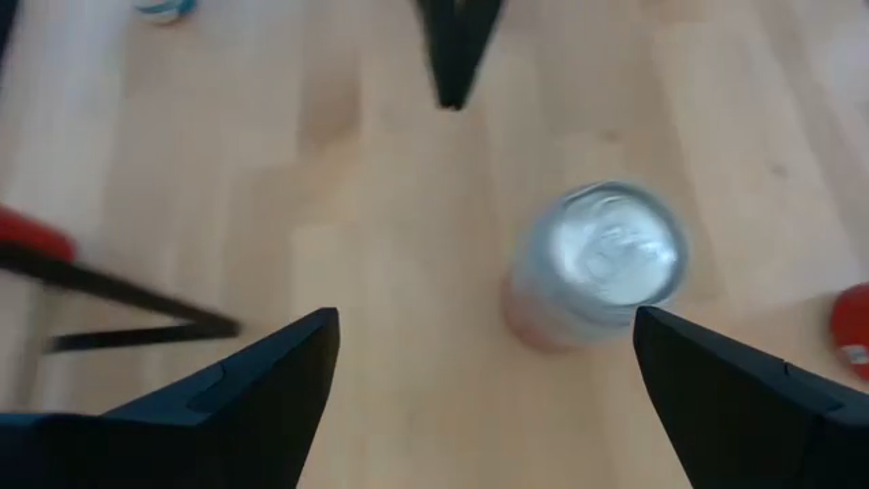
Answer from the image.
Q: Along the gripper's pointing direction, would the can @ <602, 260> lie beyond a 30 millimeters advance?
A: yes
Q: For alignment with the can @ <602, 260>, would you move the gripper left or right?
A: right
